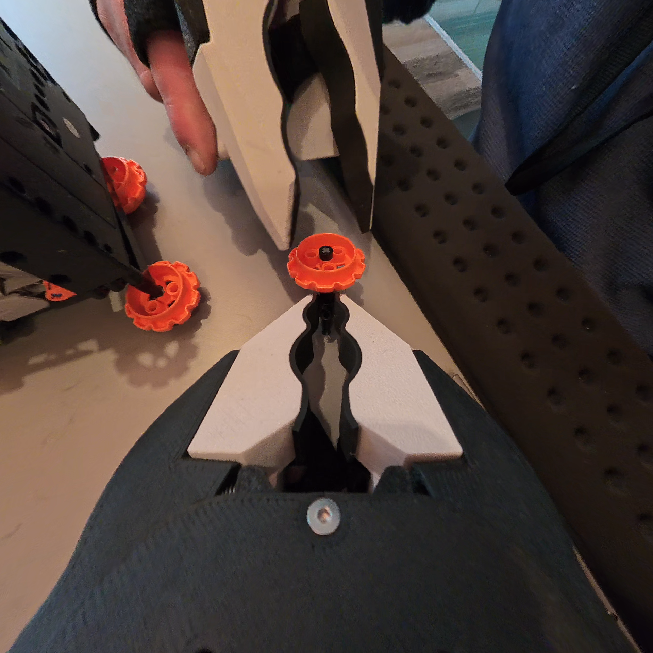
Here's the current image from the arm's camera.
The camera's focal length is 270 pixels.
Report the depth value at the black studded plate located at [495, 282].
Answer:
That's 16.2 centimetres.
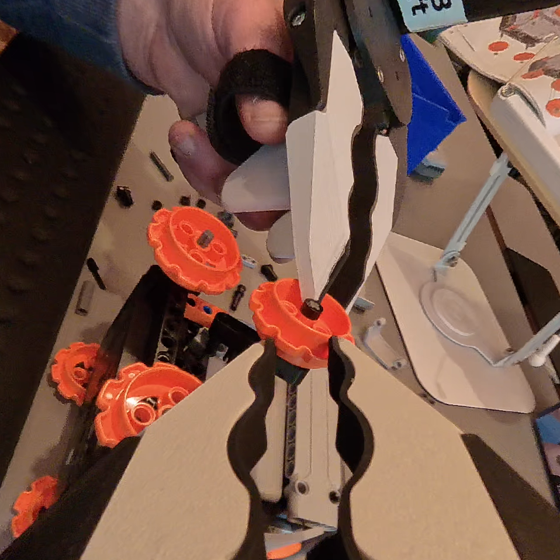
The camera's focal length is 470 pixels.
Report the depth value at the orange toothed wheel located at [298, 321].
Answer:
That's 14.8 centimetres.
